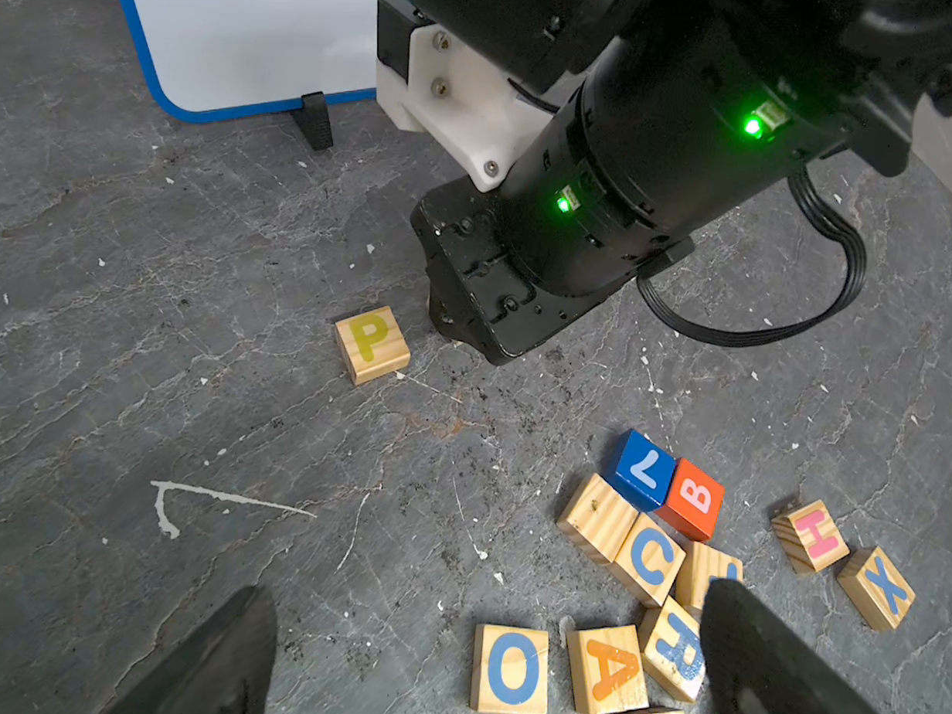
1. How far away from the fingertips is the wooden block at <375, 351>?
182 mm
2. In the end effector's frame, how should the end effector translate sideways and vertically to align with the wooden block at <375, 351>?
left by 58 mm / down by 42 mm
